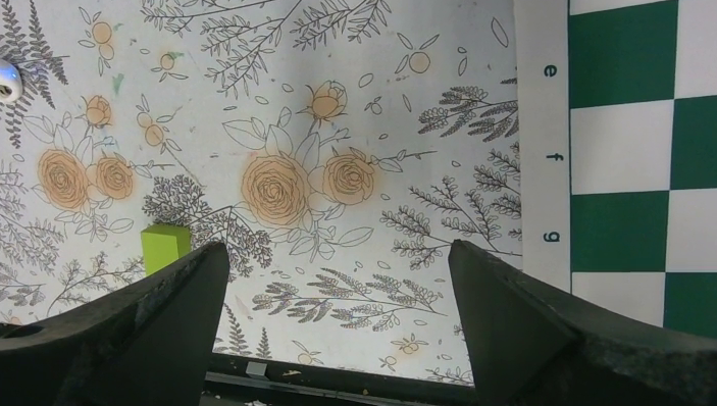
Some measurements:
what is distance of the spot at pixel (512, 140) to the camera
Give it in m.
about 0.197 metres
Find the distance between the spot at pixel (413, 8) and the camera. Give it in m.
about 0.191 metres
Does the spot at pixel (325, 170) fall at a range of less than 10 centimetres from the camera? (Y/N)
N
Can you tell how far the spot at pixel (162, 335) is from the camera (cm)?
about 9.6 centimetres
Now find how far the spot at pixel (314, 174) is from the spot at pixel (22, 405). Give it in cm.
about 17.7 centimetres
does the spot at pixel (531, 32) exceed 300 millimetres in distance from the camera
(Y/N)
N
